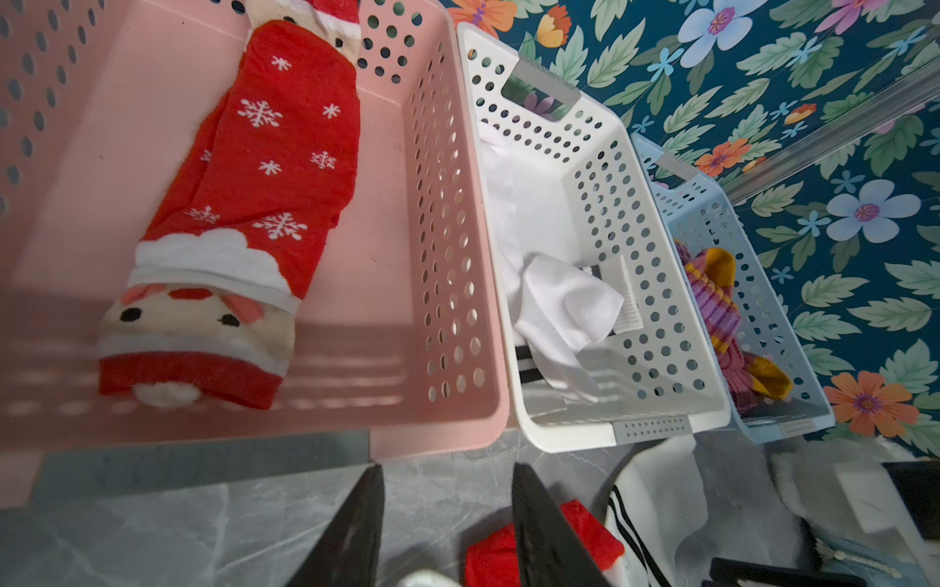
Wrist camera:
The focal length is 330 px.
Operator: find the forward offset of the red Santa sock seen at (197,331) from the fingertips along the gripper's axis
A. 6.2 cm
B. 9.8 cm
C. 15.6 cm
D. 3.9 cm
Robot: A
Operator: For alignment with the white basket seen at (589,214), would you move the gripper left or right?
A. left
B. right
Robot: B
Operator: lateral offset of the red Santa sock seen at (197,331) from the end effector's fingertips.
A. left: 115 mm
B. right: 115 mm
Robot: A
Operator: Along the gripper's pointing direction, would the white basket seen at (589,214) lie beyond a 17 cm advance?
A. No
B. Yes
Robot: B
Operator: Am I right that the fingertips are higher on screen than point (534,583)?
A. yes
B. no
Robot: A
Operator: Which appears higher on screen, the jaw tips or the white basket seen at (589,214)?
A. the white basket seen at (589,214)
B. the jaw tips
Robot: A
